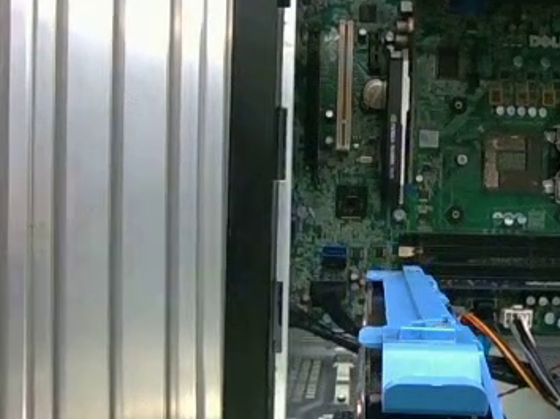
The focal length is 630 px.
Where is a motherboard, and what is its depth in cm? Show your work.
Location: (467, 144)
Opposite edges: (457, 304), (477, 14)
Size in the image = sqrt((477 - 457)**2 + (304 - 14)**2) = 291 px
True size ~ 19.8 cm
Depth = focal length * true size / size in the image = 630 * 19.8 / 291 = 42.9 cm
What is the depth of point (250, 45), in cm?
26.9
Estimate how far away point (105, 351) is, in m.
0.441
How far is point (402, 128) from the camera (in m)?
0.359
